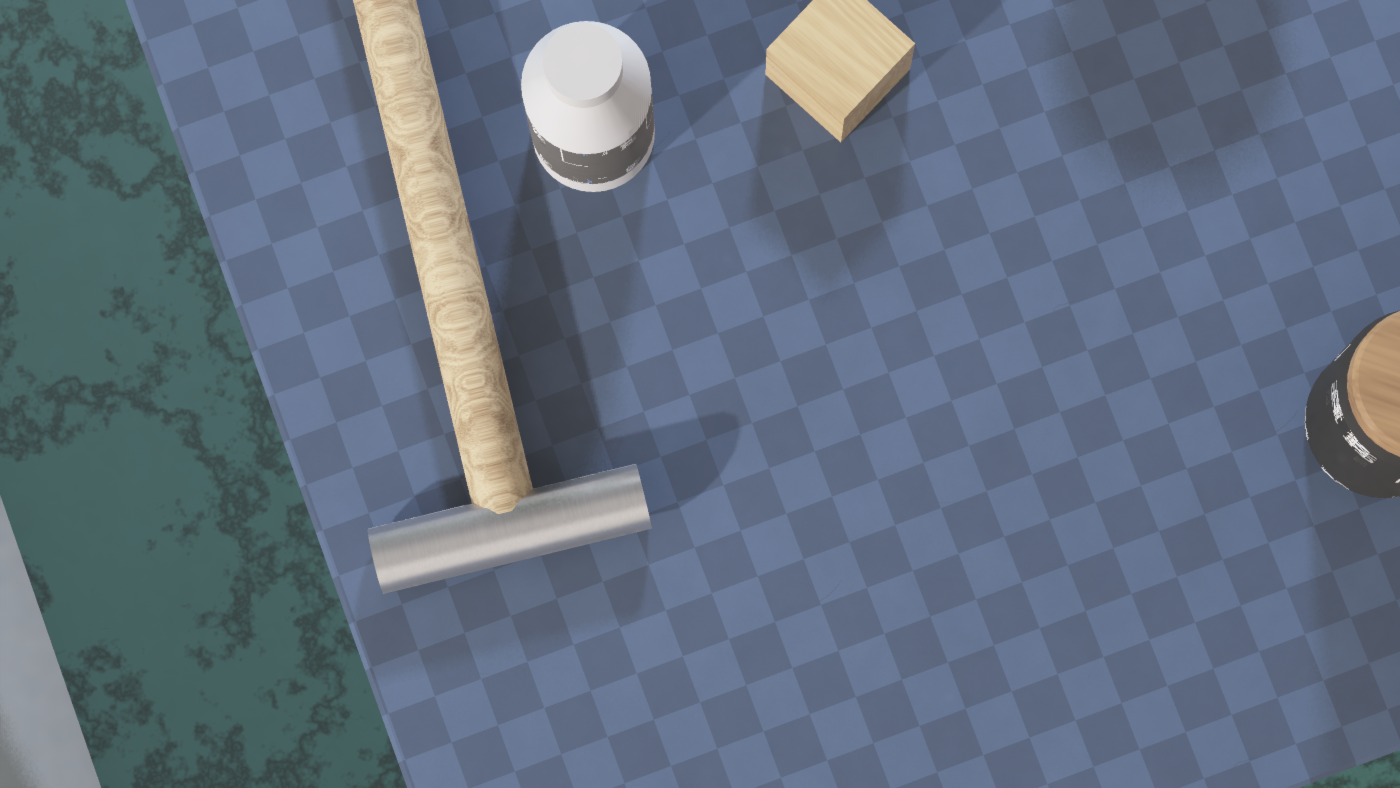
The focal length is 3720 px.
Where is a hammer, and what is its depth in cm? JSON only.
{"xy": [467, 352], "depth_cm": 148.2}
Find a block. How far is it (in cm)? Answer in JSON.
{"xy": [839, 61], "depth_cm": 148.2}
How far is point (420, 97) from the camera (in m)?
1.500
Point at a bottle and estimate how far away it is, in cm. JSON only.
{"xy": [589, 105], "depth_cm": 141.4}
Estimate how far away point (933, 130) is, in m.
1.521
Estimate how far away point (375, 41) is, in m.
1.504
